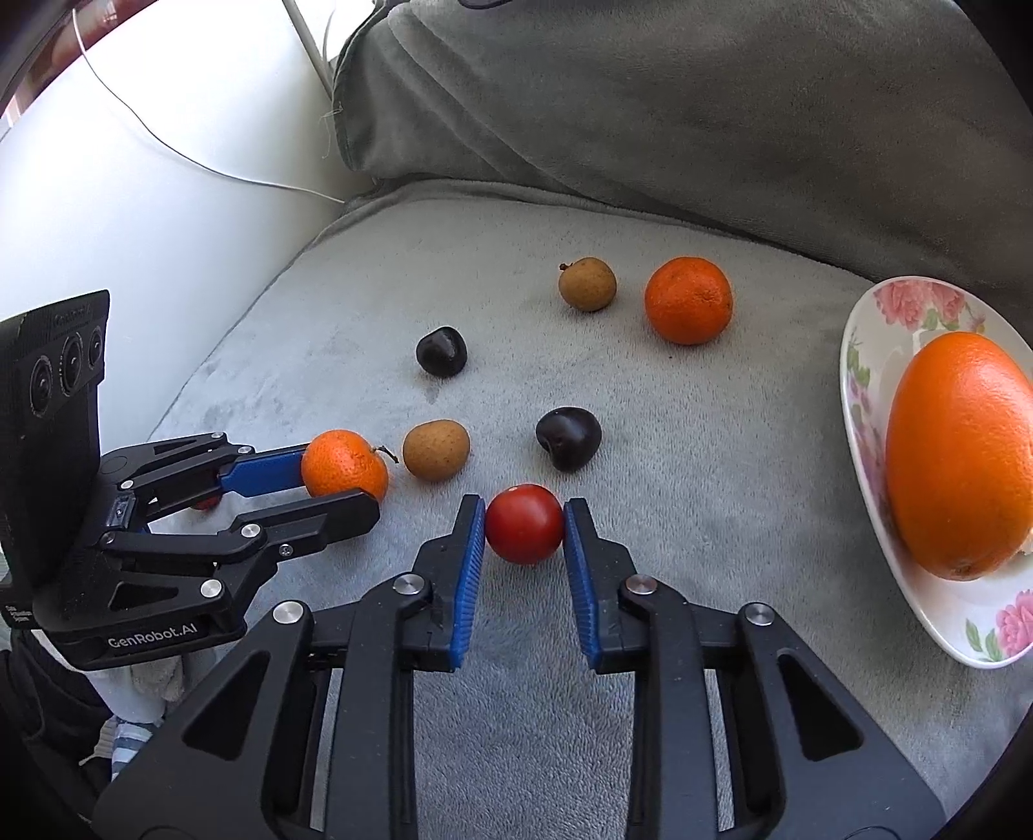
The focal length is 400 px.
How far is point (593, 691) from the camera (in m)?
0.100
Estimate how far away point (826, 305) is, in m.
0.156
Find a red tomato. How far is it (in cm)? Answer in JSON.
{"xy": [523, 525], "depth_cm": 11.0}
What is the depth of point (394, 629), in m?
0.064
